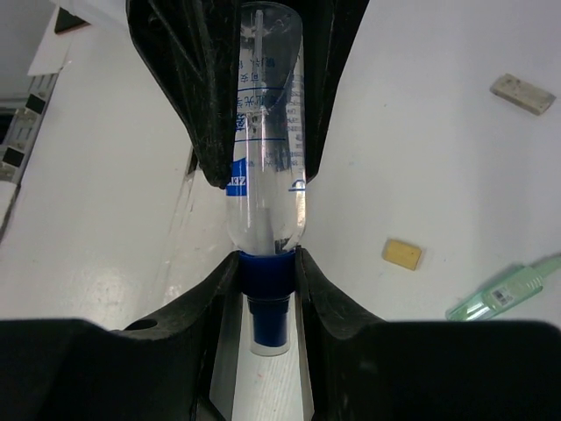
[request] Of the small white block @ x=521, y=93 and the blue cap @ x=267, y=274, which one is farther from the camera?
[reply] The small white block
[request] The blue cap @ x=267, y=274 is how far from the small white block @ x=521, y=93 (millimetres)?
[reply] 362 millimetres
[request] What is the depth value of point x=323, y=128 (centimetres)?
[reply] 13.8 centimetres
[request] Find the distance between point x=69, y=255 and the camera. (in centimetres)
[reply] 54.8 centimetres
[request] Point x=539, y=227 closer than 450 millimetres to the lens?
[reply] Yes
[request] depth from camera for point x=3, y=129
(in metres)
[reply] 0.709 metres
